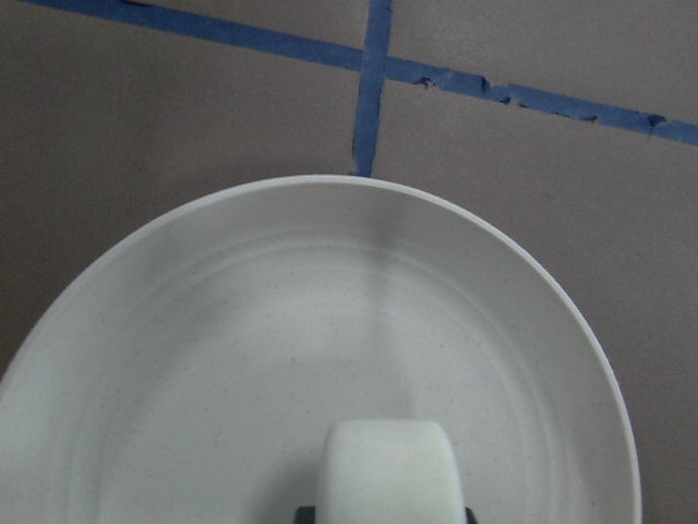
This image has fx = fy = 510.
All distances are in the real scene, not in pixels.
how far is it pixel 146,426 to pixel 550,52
8.5 inches
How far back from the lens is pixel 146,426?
6.5 inches
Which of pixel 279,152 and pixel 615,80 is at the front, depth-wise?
Pixel 279,152
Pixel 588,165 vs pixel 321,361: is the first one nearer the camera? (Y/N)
N
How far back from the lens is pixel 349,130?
7.8 inches
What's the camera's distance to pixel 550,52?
8.6 inches
